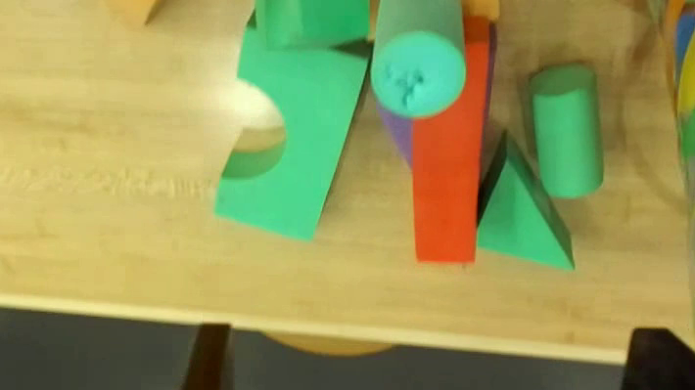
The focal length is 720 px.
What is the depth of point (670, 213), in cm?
48.0
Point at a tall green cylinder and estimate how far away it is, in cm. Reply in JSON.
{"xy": [565, 118], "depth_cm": 40.8}
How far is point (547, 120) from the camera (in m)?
0.413
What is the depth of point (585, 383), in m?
2.075
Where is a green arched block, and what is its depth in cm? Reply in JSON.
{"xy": [278, 179], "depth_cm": 47.9}
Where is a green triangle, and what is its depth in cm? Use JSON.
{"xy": [521, 231], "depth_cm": 46.7}
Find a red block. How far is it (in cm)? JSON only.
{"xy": [451, 130], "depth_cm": 38.5}
